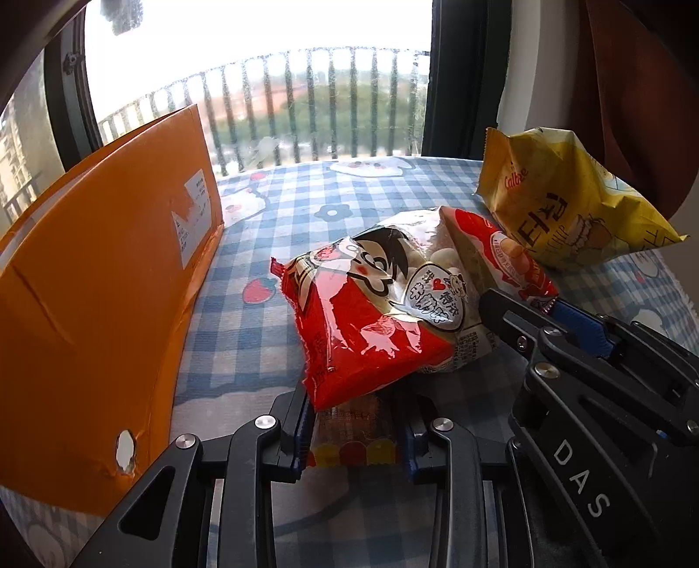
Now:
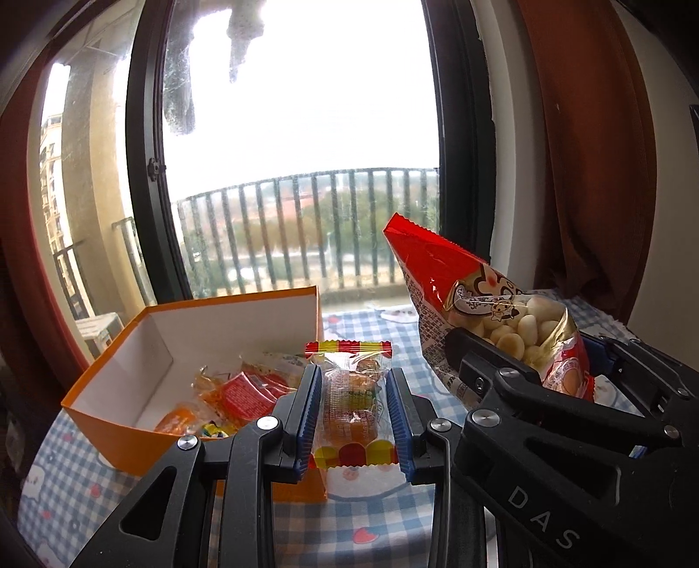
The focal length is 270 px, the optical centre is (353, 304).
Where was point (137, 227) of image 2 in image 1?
[53, 130]
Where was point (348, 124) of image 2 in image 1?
out of view
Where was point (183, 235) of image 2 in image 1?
[103, 120]
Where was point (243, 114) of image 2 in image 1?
out of view
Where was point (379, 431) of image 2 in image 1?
moved
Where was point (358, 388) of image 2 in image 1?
moved
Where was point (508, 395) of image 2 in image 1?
on the gripper
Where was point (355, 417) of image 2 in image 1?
moved
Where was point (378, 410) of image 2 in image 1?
moved
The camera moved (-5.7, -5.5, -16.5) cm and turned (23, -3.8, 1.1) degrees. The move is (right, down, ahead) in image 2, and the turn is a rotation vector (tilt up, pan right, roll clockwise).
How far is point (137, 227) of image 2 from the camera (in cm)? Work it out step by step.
In image 1: (53, 130)
Lens distortion: too large to triangulate
Depth by eye ≈ 48.0 cm
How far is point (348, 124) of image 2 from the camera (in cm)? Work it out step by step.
In image 1: out of view, so can't triangulate
Depth by eye ≈ 52.1 cm
